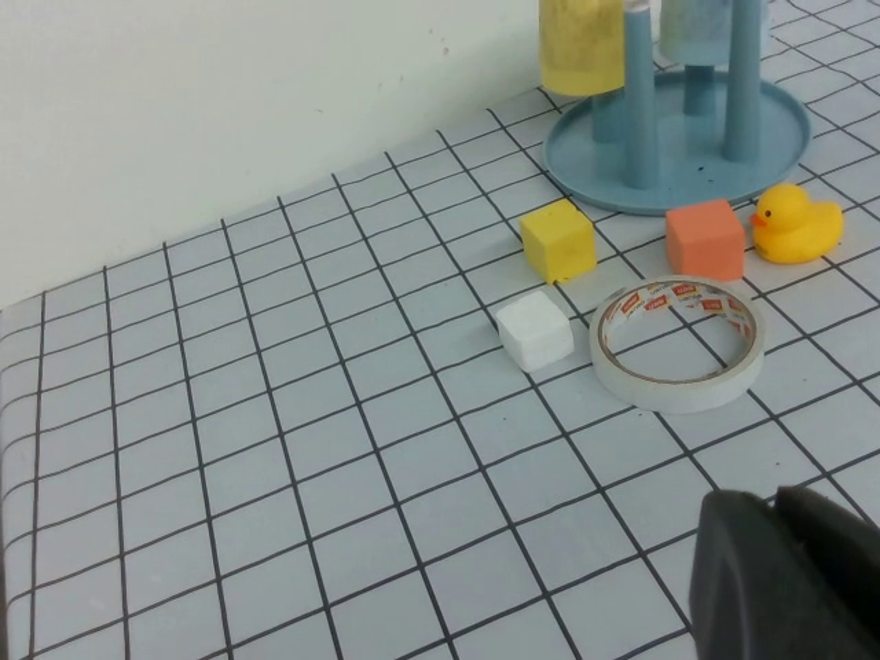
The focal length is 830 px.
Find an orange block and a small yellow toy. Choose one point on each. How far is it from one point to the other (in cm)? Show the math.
Orange block: pixel (704, 233), depth ≈ 49.2 cm
Small yellow toy: pixel (557, 233), depth ≈ 52.1 cm
Gap across the image ≈ 8.2 cm
Depth gap = 52.1 - 49.2 = 2.9 cm
Total distance = √(gap across the image² + depth gap²) = √(8.2² + 2.9²) = 8.7 cm
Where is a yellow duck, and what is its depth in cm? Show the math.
Pixel: (795, 227)
Edges: (758, 212), (833, 246)
Size in pixels = √((833 - 758)² + (246 - 212)²) = 82 px
Real size ≈ 4.9 cm
Distance from the camera = focal length × real size / size in pixels = 830 × 4.9 / 82 = 49.6 cm
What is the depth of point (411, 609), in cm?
39.1
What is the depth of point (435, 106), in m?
0.718
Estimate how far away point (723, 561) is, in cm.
10.2
